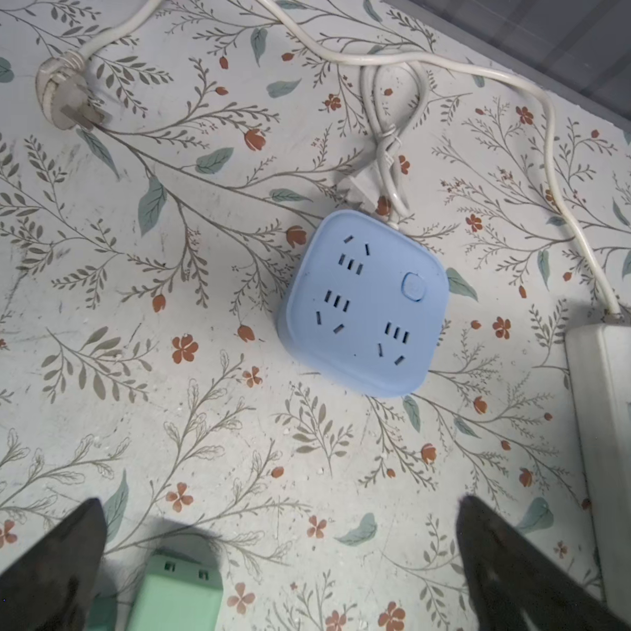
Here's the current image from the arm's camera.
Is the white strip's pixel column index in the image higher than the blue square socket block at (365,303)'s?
yes
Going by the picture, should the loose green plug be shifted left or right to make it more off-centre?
left
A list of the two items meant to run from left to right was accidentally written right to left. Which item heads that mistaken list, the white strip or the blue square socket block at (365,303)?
the white strip
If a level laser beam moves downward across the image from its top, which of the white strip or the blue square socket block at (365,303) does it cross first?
the blue square socket block
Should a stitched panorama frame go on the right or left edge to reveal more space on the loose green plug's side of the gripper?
left
